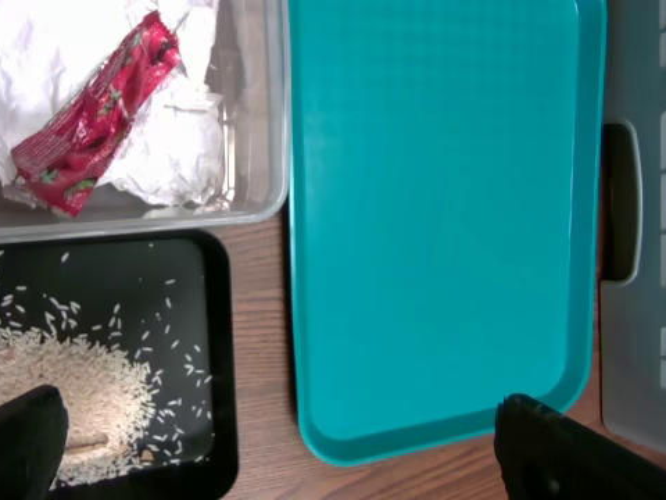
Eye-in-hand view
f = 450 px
Operator: Which is nearer the gripper: the red wrapper, or the teal tray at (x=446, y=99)?
Robot: The red wrapper.
